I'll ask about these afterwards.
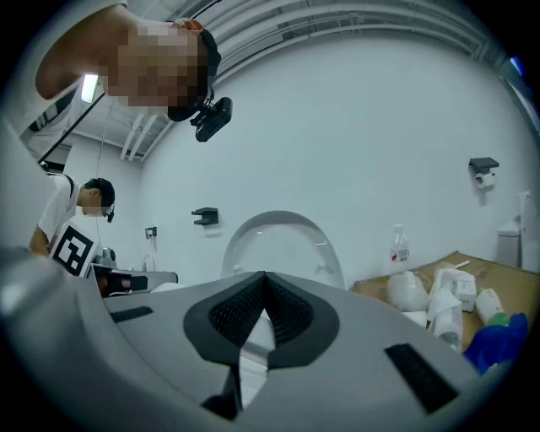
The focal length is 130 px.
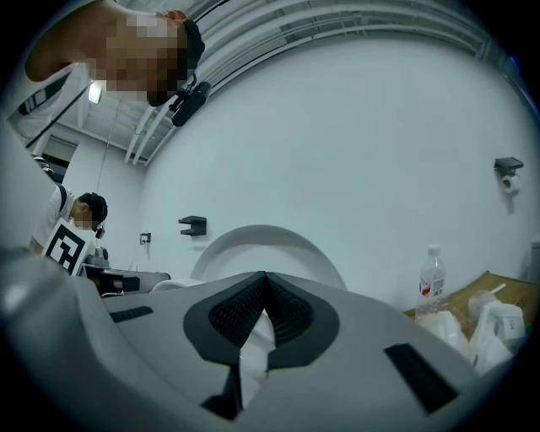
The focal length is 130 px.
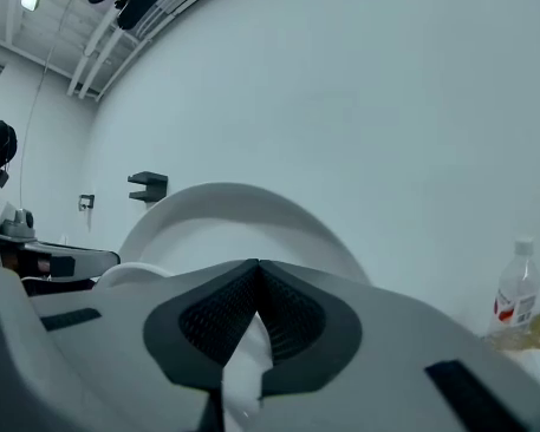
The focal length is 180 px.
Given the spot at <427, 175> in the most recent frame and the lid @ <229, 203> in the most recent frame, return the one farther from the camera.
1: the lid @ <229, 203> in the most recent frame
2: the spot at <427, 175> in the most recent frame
2
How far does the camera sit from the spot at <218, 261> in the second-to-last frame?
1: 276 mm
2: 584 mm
1
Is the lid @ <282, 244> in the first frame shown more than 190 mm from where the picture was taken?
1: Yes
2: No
1
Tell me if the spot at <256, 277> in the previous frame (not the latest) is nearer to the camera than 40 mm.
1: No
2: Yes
1
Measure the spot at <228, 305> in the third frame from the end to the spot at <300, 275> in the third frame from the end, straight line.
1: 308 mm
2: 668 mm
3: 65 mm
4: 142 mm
1
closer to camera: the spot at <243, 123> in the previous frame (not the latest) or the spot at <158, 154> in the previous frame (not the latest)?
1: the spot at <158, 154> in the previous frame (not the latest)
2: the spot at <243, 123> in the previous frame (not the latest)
2
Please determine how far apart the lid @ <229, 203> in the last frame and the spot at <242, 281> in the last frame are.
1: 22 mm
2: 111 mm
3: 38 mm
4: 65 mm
2
